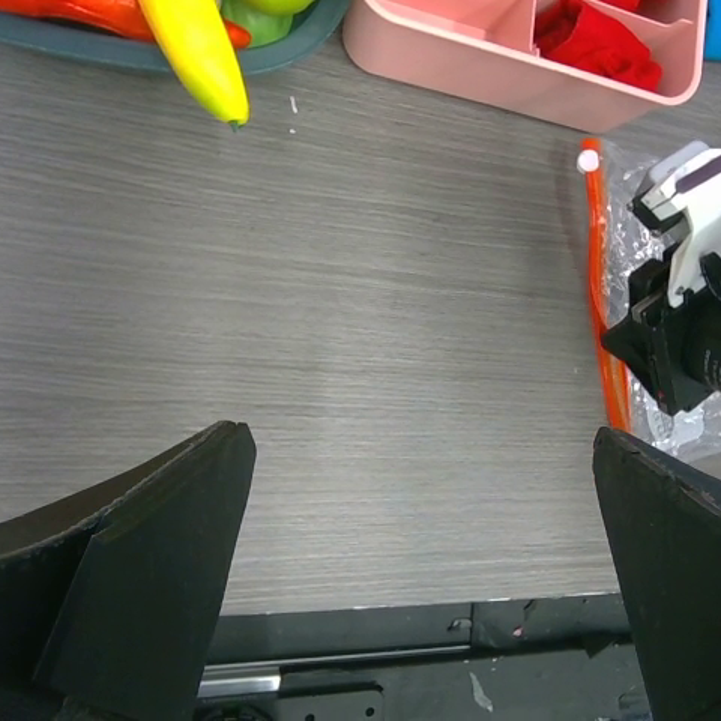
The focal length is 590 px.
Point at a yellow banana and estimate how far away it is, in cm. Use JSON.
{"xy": [190, 33], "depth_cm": 26.1}
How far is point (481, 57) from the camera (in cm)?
35.0
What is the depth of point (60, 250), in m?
0.342
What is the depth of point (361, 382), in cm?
39.9
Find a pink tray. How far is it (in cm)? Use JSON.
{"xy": [464, 48], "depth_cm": 34.2}
